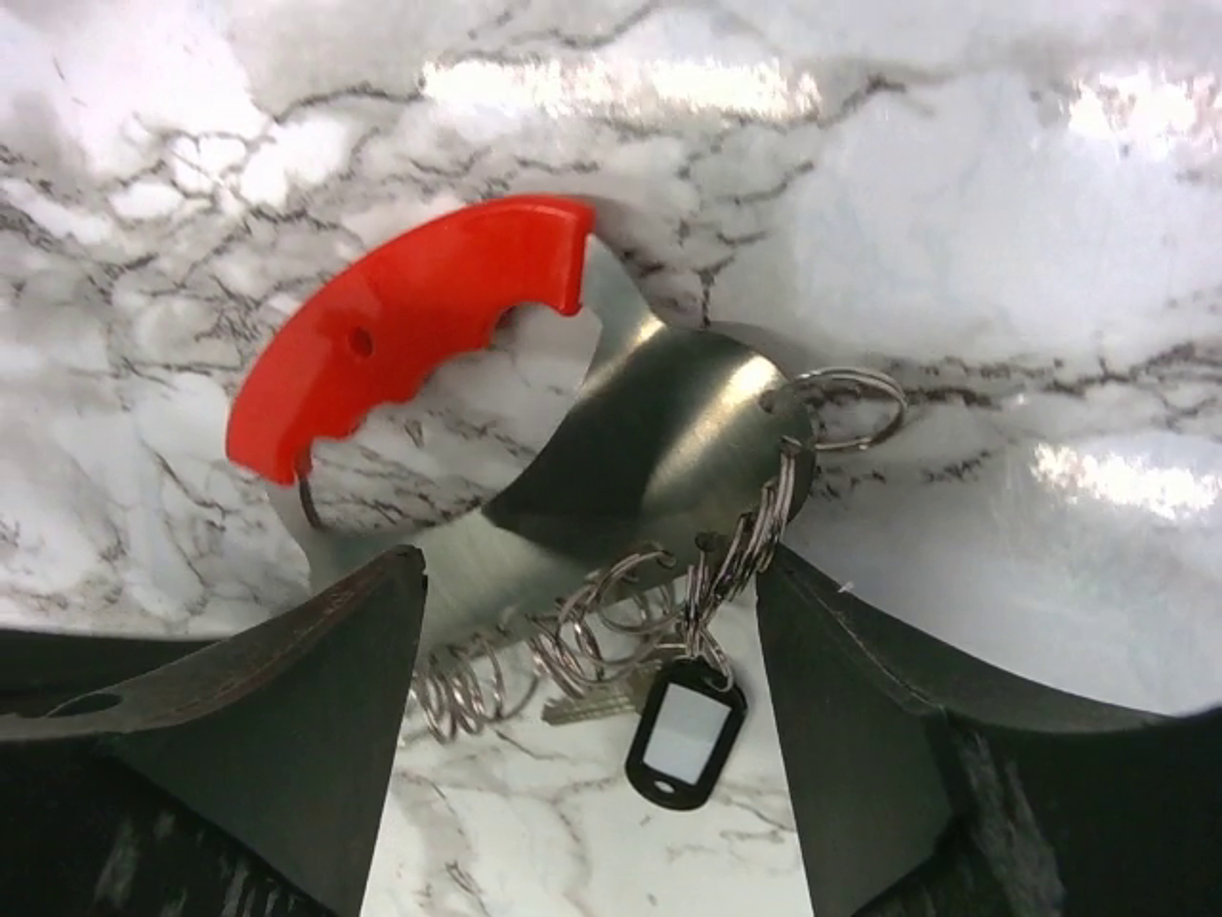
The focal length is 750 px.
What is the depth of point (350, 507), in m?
0.19
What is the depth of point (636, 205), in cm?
13.5
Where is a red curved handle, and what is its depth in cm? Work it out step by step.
Pixel: (422, 300)
Edges: (364, 256), (432, 369)
Size in pixels = √((432 − 364)² + (369 − 256)²) = 132 px
Real size ≈ 2.6 cm
Distance = focal length × real size ÷ size in pixels = 750 × 2.6 ÷ 132 = 14.8 cm
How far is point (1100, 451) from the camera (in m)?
0.12
